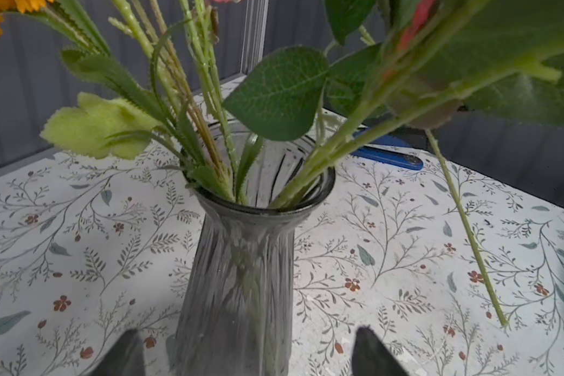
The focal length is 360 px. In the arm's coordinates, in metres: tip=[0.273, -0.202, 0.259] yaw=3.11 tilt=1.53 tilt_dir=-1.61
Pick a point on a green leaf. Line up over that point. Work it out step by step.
Green leaf: at (276, 102)
Going straight down, the gripper lands: below the image
Gap right in the image ≈ 0.008 m
Gap up in the image ≈ 0.061 m
Image right, in the arm's axes = (cos(yaw), sin(yaw)) = (cos(3.11), sin(3.11)) = (-1.000, 0.032)
Image up, in the arm's axes = (-sin(yaw), cos(yaw)) = (-0.032, -1.000)
Move = gap right · image right + gap up · image up = 0.008 · (-1.000, 0.032) + 0.061 · (-0.032, -1.000) = (-0.010, -0.061) m
Target = tip + move = (0.273, -0.202) + (-0.010, -0.061) = (0.263, -0.263) m
Length of the move = √((-0.010)² + (-0.061)²) = 0.062 m
Lined up before the move (within 0.02 m)? 0.062 ≥ 0.02, so no
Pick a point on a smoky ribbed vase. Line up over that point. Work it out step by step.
Smoky ribbed vase: at (236, 311)
Going straight down, the gripper lands: below the image
Gap right in the image ≈ 0.005 m
Gap up in the image ≈ 0.110 m
Image right, in the arm's axes = (cos(yaw), sin(yaw)) = (cos(3.11), sin(3.11)) = (-1.000, 0.032)
Image up, in the arm's axes = (-sin(yaw), cos(yaw)) = (-0.032, -1.000)
Move = gap right · image right + gap up · image up = 0.005 · (-1.000, 0.032) + 0.110 · (-0.032, -1.000) = (-0.009, -0.110) m
Target = tip + move = (0.273, -0.202) + (-0.009, -0.110) = (0.264, -0.312) m
Length of the move = √((-0.009)² + (-0.110)²) = 0.110 m
Lined up before the move (within 0.02 m)? 0.110 ≥ 0.02, so no
